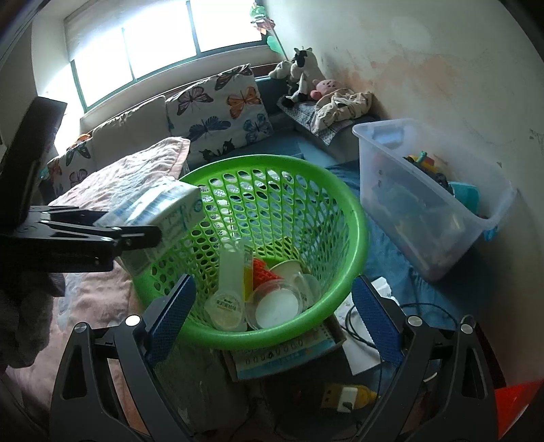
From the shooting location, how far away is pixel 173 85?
1466 mm

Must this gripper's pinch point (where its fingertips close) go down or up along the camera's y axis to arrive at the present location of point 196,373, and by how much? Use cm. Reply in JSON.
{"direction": "down", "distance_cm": 15.7}

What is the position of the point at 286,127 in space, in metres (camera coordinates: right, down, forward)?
(0.080, -0.589, 1.251)

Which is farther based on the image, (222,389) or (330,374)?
(330,374)

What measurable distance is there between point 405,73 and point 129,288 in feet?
3.066

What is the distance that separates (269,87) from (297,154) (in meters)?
0.588

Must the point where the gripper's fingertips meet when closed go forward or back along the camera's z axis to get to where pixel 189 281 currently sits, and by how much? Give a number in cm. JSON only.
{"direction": "back", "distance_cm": 2.4}

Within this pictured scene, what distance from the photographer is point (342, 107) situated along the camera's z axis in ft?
2.399

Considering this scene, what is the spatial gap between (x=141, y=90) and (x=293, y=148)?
1616mm

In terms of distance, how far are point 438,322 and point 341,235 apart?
1.234 ft

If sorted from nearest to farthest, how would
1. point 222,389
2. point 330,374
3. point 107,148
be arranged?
1. point 222,389
2. point 330,374
3. point 107,148

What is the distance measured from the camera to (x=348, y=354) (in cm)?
34.0

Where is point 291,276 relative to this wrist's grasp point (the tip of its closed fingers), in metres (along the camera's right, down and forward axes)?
(0.031, 0.068, 0.241)

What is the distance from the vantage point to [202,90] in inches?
38.49

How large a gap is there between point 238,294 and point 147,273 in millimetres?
175

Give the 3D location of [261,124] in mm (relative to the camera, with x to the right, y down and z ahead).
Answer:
(-69, -563, 1153)

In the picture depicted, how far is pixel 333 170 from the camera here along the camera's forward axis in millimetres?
805

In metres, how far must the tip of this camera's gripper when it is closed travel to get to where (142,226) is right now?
0.115

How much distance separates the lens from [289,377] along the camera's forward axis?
1.079 ft

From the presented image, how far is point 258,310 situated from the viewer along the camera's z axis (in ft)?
1.044

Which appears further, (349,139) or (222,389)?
(349,139)

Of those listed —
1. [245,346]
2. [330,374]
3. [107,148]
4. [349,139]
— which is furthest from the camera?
[107,148]

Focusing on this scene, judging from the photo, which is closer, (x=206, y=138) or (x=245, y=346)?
(x=245, y=346)

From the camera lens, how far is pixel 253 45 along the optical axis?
152.1cm

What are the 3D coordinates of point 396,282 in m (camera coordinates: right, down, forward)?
(0.294, 0.151, 0.425)

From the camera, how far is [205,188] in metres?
0.315

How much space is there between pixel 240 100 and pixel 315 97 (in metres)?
0.427
